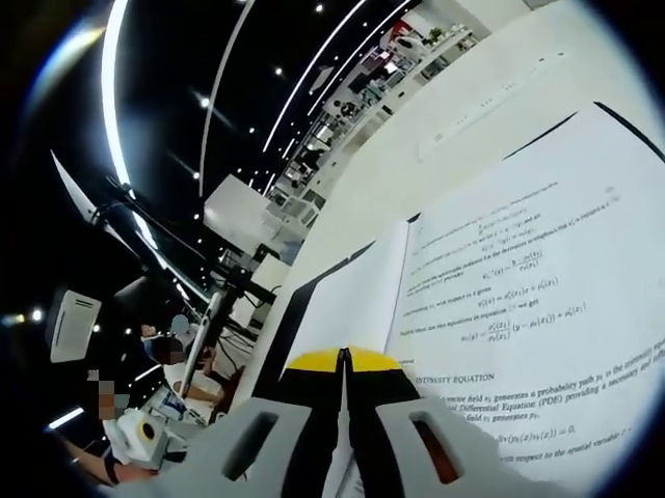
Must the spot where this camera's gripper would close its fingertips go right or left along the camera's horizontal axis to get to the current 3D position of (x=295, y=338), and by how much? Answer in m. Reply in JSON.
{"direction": "left", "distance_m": 0.064}

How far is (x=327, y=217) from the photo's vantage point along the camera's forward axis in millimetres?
563

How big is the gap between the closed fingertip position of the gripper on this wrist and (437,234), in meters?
0.10

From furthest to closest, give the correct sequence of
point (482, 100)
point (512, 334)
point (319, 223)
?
point (319, 223) → point (482, 100) → point (512, 334)

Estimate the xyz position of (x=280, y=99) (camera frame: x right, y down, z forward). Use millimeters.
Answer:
(-1376, -3485, 3904)

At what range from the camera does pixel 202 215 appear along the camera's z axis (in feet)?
13.87

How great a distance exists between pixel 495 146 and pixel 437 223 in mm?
93

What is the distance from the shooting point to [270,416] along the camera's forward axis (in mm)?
52

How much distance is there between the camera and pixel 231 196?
164.48 inches

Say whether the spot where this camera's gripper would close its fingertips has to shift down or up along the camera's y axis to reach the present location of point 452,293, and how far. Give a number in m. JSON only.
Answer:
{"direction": "up", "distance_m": 0.042}

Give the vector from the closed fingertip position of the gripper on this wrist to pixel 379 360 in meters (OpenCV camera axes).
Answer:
(0.014, -0.011, -0.031)

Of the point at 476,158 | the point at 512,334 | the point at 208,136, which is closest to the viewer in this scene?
the point at 512,334

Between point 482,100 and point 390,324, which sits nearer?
point 390,324

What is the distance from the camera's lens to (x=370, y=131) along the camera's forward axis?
9.392 ft

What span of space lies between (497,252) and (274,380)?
0.933 ft

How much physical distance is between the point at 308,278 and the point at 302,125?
594.4 centimetres

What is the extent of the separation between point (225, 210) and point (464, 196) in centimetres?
467.3

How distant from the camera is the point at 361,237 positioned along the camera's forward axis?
0.928 ft

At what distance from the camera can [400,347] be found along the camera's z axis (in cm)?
11.0

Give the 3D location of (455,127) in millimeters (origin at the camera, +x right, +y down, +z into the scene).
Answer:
(146, -162, 218)

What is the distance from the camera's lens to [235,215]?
4.05 m

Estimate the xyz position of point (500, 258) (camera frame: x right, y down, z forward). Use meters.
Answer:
(0.075, 0.002, 0.085)

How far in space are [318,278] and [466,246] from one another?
25.4 cm

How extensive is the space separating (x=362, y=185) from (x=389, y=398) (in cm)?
43.2

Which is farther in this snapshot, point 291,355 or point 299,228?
point 299,228

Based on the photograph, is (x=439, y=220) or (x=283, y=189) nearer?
(x=439, y=220)

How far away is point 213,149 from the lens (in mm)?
3340
